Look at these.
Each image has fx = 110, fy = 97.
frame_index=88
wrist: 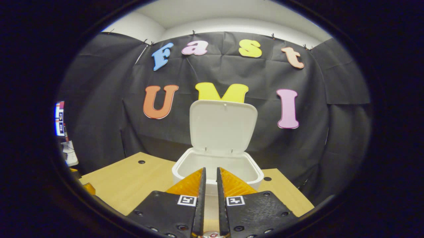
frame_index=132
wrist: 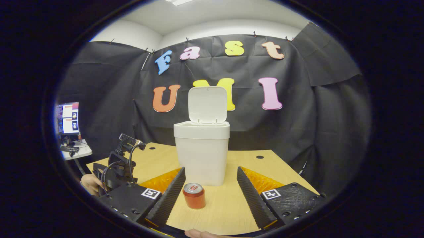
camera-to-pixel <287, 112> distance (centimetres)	68.6
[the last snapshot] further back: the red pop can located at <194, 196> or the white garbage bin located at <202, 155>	white garbage bin
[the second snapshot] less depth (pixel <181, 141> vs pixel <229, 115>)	pixel <181, 141>
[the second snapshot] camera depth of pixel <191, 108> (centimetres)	52.8
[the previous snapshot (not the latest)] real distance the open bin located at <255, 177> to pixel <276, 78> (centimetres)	72.5
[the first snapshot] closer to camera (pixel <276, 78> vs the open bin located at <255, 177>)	open bin located at <255, 177>
